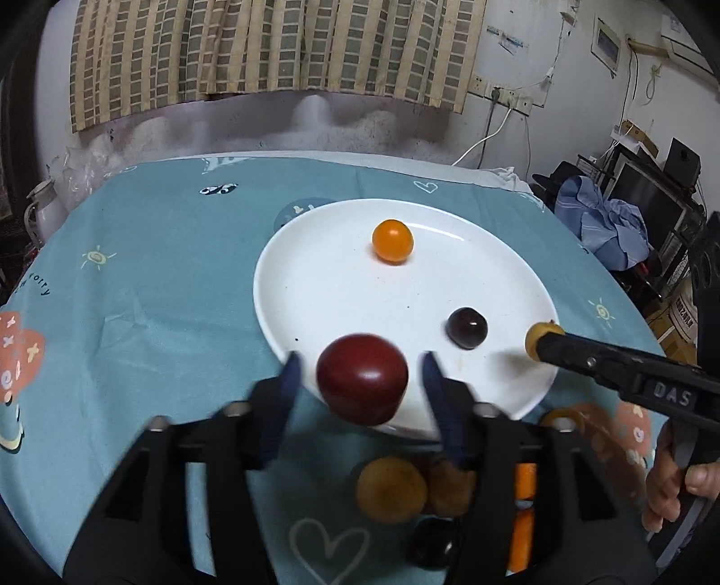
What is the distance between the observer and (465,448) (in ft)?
0.204

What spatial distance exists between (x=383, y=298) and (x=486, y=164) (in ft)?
3.501

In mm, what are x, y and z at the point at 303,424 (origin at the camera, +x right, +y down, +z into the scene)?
(-33, 82, 147)

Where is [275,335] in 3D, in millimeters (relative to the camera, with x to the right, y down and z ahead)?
(-49, 29, 154)

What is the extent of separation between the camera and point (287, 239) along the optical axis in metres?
0.229

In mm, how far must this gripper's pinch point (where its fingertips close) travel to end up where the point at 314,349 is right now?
56

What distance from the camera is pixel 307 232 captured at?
24.8 centimetres

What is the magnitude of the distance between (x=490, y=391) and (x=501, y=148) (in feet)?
3.748

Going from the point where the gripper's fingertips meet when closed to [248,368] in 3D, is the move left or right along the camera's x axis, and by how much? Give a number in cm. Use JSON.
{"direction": "left", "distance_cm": 7.3}

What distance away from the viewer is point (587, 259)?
33.7 centimetres

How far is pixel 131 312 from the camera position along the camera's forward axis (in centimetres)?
17.1

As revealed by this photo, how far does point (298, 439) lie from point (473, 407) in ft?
0.354

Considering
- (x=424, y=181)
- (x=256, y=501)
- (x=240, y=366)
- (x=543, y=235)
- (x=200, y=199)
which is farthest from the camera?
(x=424, y=181)

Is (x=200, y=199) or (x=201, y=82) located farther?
(x=201, y=82)

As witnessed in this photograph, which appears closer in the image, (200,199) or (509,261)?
(509,261)

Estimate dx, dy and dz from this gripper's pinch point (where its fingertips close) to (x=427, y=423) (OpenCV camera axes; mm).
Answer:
(37, 40, 4)

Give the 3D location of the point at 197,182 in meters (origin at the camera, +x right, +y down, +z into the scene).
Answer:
(-0.237, -0.151, 0.333)

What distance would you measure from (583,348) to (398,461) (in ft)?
0.371

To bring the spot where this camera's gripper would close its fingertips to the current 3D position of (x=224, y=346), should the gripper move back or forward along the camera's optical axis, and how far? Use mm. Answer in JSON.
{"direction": "forward", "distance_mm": 44}

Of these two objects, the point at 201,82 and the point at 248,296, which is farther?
the point at 201,82

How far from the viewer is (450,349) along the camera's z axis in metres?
0.197

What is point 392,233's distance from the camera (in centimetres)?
23.9

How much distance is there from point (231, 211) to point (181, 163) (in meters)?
0.249

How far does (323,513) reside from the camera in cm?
10.9

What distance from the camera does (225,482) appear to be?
4.5cm

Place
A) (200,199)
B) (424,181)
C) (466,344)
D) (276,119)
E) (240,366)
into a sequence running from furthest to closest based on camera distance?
(276,119) → (424,181) → (200,199) → (466,344) → (240,366)

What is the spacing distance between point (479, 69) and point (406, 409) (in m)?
1.138
